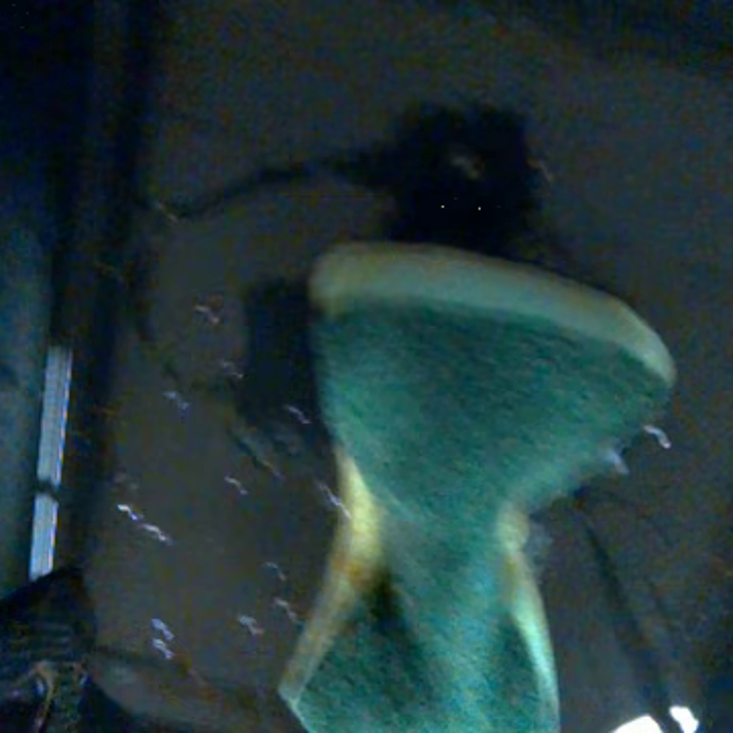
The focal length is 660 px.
Operator: The green sponge seen at (493, 373), left or right of the fingertips, and how much, in mm?
Robot: 12 to the right
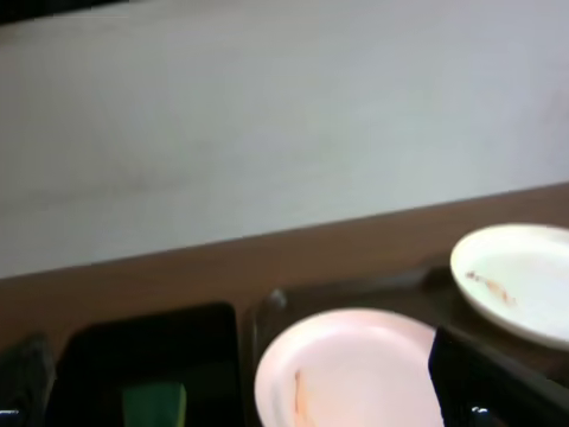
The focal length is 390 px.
Operator: The green sponge seen at (154, 401), left or right of the fingertips, and how much, in mm?
Robot: 78 to the left
